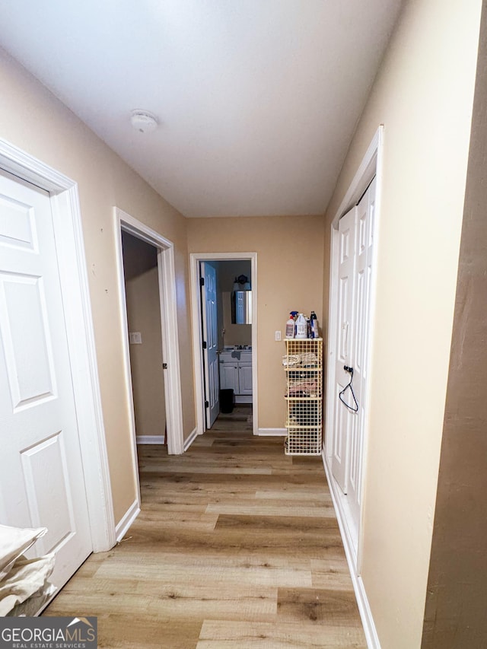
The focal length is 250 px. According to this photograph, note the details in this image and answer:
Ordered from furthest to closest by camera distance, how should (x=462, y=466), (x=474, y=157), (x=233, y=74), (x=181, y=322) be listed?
(x=181, y=322) > (x=233, y=74) > (x=462, y=466) > (x=474, y=157)

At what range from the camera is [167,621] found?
3.86 feet

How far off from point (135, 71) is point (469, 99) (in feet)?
3.90

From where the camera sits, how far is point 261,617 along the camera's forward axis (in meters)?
1.18

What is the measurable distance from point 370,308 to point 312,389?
5.08 feet

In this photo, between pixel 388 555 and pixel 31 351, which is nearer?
pixel 388 555

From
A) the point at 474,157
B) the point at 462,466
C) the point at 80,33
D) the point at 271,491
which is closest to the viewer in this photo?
the point at 474,157

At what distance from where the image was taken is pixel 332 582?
1326 mm

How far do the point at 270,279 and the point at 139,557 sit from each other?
2441 millimetres

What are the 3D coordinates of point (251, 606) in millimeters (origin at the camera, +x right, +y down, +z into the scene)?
(39, 1369, 1229)

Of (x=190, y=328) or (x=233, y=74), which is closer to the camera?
(x=233, y=74)

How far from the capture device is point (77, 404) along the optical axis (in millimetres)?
1393

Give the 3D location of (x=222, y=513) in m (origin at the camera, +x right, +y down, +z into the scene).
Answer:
(-0.15, 1.35, 1.81)

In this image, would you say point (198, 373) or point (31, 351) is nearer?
point (31, 351)

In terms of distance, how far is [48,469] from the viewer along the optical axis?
125cm

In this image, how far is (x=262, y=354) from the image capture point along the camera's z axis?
9.42 feet

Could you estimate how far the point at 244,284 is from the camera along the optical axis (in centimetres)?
417

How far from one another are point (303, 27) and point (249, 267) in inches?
133

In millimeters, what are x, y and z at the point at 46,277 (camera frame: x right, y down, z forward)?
(-967, -232, 1245)

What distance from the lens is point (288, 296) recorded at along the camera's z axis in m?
2.79

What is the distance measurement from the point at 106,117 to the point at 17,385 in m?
1.37

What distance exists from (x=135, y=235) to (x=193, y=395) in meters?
1.86

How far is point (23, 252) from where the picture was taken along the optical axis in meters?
1.14
